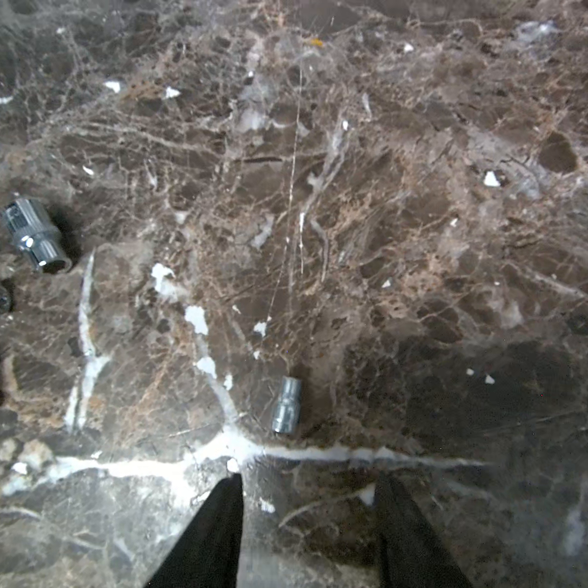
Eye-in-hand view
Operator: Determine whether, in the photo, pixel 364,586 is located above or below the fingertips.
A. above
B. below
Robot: B
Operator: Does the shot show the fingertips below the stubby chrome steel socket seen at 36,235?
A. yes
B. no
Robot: A
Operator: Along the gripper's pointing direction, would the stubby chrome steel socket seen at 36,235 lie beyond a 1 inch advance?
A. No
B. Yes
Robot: B
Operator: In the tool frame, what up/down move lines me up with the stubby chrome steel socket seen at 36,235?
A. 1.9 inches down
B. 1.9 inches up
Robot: B
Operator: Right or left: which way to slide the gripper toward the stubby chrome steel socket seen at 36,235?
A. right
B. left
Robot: B
